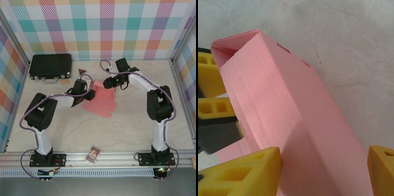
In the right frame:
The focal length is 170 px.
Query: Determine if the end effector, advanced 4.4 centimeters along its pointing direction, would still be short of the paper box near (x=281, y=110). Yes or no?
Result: no
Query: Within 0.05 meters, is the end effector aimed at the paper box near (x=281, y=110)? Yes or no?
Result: yes
